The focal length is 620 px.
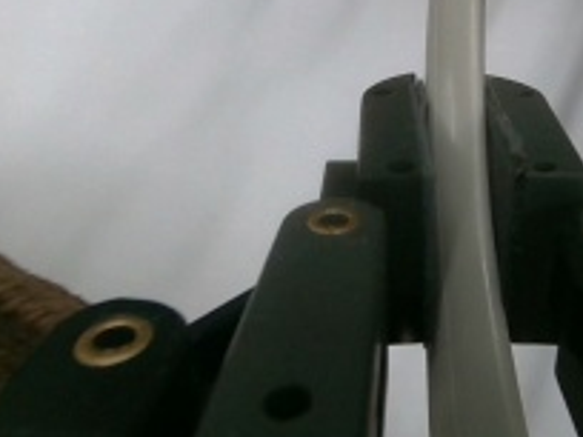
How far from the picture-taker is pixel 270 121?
1.094ft

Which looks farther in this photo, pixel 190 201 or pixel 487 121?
pixel 190 201

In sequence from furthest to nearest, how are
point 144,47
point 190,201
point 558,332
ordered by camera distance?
point 144,47
point 190,201
point 558,332

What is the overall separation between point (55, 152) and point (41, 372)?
0.291 meters

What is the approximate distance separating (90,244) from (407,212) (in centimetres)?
25.4

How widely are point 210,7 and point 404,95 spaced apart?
0.930 feet

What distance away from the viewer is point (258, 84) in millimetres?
343

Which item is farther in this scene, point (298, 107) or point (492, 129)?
point (298, 107)

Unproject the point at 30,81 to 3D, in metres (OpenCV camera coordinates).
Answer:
(-0.136, -0.073, 0.357)

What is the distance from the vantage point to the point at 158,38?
362 millimetres

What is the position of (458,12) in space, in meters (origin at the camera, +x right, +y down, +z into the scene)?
(0.028, -0.034, 0.099)

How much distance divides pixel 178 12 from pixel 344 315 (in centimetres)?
33.6

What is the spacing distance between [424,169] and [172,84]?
28.1cm

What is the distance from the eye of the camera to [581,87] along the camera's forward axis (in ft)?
1.059

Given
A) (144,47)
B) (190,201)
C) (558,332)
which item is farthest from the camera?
(144,47)

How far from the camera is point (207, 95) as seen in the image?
34.4cm

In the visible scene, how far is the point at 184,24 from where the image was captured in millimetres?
364

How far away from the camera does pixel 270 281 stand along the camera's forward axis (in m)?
0.072

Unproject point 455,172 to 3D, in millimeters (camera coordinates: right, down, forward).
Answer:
(25, -7, 91)

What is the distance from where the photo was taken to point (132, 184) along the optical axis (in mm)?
327

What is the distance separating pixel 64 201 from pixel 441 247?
0.893 ft

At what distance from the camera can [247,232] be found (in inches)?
12.18

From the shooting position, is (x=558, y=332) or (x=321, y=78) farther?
(x=321, y=78)
